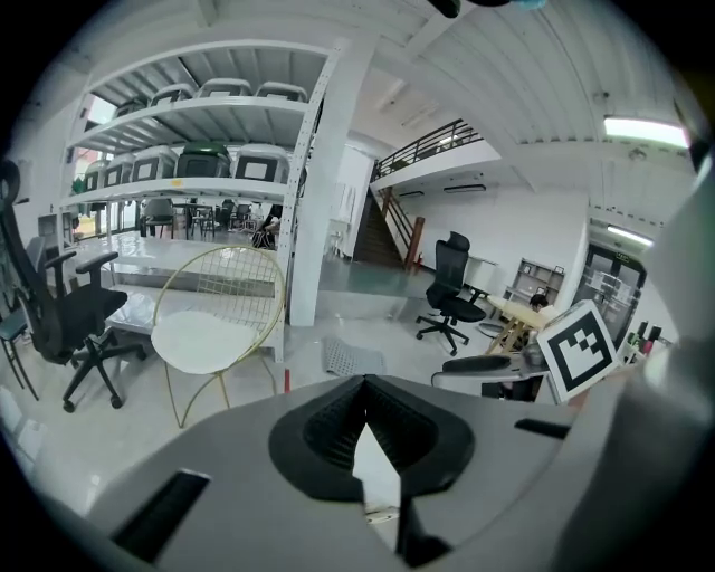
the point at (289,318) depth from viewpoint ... 1.39 m
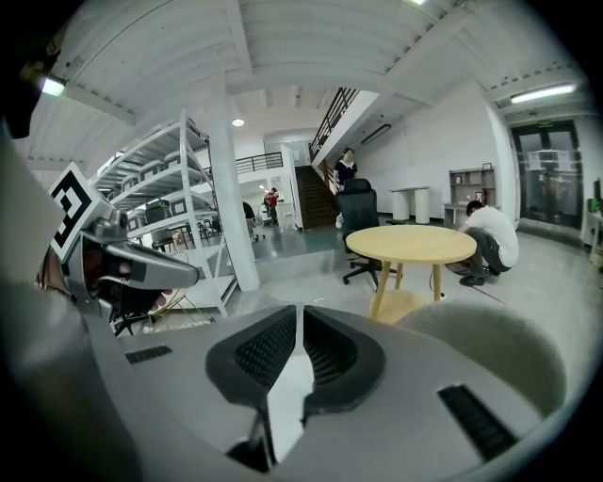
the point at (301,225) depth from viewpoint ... 3.56 m
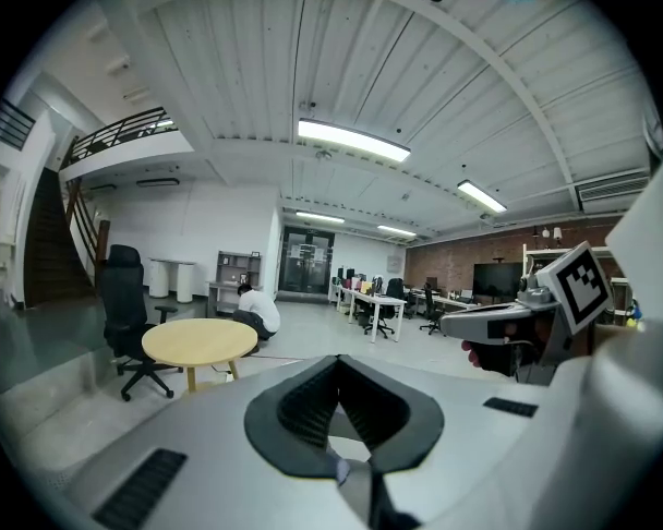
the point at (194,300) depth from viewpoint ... 2.61 m
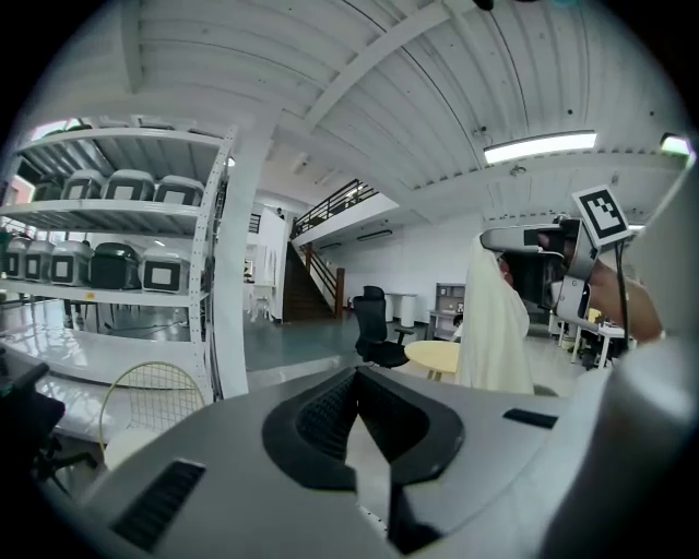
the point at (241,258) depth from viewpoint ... 1.10 m
